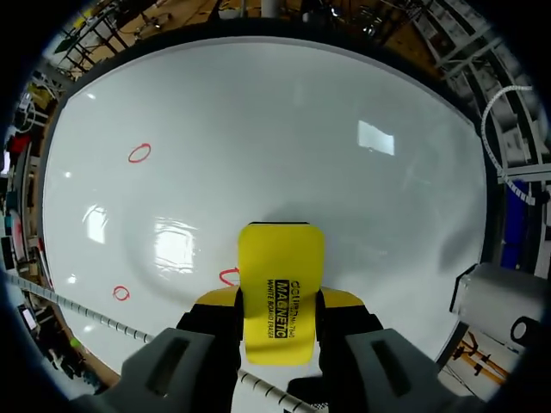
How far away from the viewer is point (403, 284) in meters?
0.148

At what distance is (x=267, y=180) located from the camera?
14.0cm

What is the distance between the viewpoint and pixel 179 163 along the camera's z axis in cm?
13.6

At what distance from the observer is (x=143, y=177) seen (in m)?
0.135

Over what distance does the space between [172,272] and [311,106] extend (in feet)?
0.638

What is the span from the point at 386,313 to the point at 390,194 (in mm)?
126

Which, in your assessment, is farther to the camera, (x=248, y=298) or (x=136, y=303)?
(x=136, y=303)

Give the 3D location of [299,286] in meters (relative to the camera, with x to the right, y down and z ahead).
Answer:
(0.010, 0.041, 0.093)

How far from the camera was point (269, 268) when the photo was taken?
9.3 centimetres

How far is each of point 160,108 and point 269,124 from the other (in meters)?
0.118

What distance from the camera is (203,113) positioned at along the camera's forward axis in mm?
136

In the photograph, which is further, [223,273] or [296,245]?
[223,273]

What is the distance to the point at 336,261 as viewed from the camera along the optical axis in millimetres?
144

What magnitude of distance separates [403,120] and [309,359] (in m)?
0.234

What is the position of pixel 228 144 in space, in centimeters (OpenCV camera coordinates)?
(-4.2, -5.5, 13.8)

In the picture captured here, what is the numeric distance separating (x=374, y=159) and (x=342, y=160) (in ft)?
0.111

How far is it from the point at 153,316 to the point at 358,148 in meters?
0.268

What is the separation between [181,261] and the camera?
138 mm

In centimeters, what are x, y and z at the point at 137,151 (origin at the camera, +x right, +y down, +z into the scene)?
(-14.3, -6.0, 13.4)

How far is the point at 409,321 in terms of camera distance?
150 mm

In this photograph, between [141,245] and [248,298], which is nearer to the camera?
[248,298]
